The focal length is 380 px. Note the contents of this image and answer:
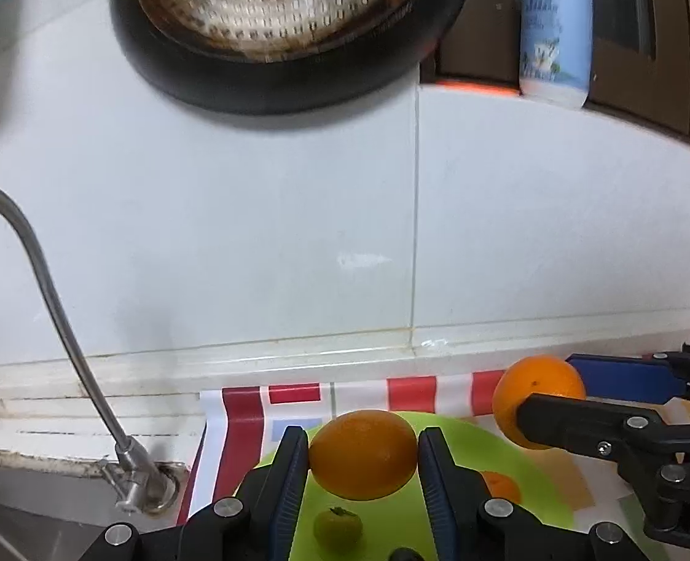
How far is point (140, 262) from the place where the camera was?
0.257 metres

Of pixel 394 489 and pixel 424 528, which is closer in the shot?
pixel 394 489

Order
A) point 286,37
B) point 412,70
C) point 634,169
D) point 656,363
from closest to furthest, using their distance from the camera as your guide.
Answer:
point 656,363, point 286,37, point 412,70, point 634,169

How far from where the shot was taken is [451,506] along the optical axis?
0.242 feet

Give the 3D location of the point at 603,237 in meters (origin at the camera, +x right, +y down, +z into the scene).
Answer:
(0.220, -0.046, 0.271)

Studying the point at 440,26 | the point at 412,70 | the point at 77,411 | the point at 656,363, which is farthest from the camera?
the point at 77,411

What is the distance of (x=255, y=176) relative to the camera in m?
0.239

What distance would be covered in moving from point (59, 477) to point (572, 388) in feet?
1.291

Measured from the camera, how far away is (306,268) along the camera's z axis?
0.270 meters

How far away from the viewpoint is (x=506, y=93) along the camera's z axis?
228 mm

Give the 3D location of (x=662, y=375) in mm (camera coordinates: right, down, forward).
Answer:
(124, 31, 106)

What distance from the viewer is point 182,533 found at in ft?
0.201

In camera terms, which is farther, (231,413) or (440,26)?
(231,413)

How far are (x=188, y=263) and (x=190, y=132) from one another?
0.312 feet

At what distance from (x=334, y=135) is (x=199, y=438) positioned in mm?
251

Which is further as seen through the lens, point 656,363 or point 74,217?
point 74,217

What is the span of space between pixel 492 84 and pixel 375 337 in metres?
0.238

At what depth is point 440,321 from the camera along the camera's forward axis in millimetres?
297

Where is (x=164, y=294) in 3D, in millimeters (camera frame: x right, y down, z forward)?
(-139, 7, 269)

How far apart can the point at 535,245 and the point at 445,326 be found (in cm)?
10.0

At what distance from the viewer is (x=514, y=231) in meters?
0.267

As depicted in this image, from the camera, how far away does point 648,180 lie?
24.8 cm

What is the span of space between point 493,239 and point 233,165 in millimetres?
192
